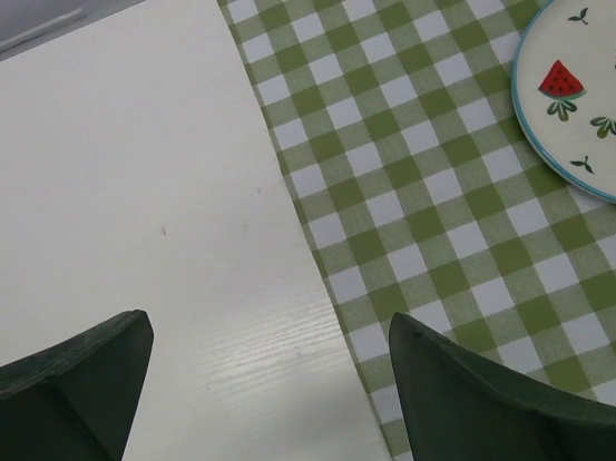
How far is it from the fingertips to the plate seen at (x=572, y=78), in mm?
354
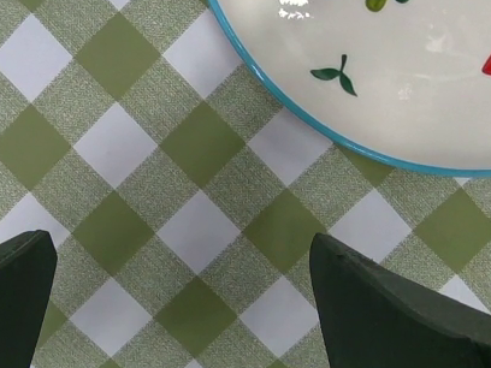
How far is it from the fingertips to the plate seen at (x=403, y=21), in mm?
115
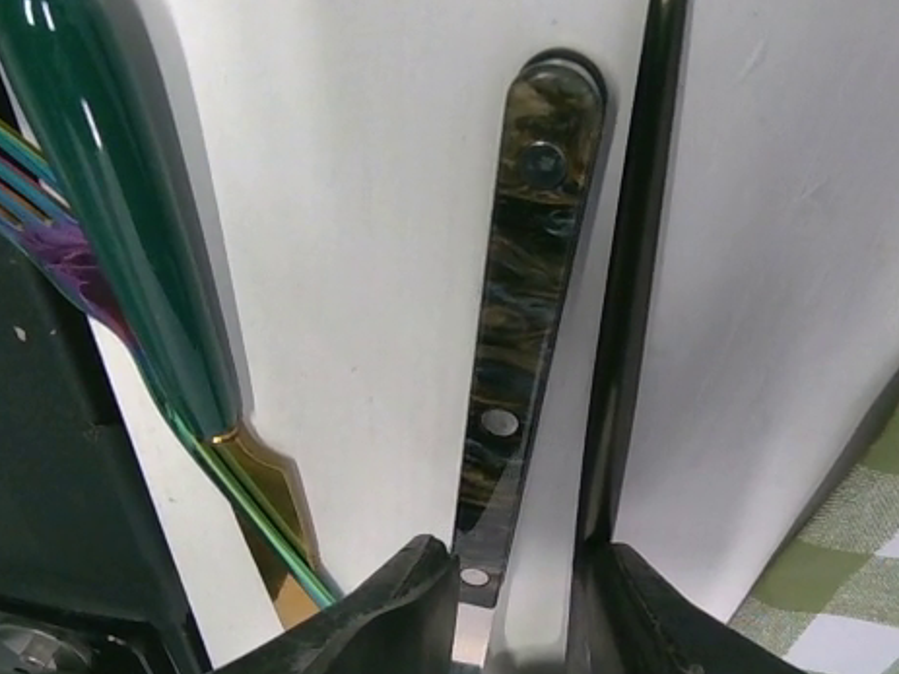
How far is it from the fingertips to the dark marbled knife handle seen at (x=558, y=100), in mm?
84
